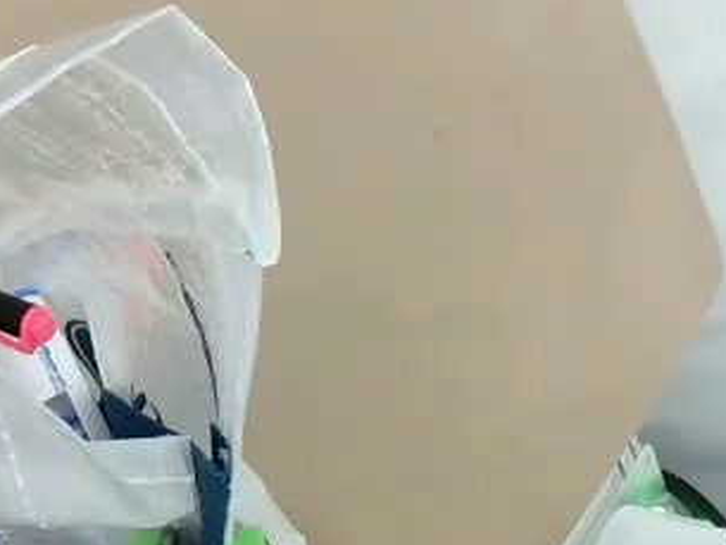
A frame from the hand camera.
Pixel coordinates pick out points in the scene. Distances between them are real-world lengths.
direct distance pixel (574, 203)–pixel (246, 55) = 28.9 centimeters.
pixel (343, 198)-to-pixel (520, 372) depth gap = 9.0 centimeters.
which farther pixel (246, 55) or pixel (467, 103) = Pixel (467, 103).
